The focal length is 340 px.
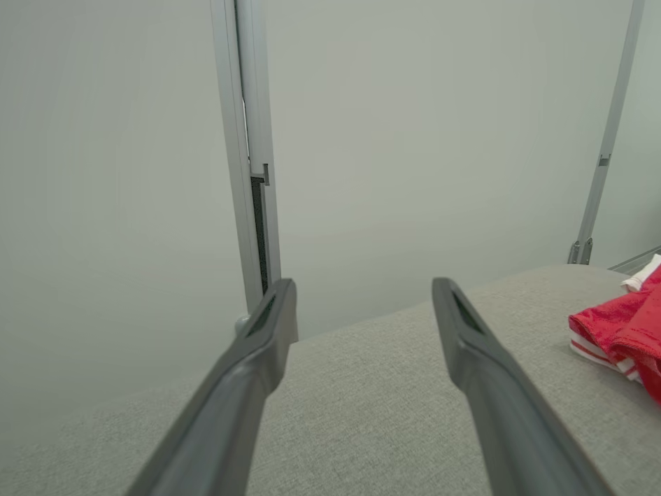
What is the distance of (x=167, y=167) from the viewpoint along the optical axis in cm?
52.6

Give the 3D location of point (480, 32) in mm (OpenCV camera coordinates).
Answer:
(303, -437, 662)

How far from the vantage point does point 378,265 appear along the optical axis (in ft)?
2.410

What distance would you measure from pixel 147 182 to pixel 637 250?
1.669m

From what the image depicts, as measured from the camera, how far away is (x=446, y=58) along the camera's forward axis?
2.135 ft

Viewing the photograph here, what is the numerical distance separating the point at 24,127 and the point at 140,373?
38.7cm

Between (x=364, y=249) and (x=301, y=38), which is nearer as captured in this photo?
(x=301, y=38)

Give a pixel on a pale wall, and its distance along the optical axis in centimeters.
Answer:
[64,171], 47.7 centimeters

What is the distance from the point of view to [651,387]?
0.731 ft

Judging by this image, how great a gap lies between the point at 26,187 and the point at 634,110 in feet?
4.705

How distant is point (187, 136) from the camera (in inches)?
20.65

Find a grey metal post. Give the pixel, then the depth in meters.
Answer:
[249, 136], 0.566 meters

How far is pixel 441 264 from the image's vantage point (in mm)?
812

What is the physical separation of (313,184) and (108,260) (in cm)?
33.3

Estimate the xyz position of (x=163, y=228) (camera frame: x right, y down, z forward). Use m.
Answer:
(-0.248, -0.029, 0.546)

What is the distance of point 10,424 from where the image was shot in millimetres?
527

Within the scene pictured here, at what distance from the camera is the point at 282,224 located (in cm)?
62.2

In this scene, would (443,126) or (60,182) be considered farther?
(443,126)

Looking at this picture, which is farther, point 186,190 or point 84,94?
point 186,190
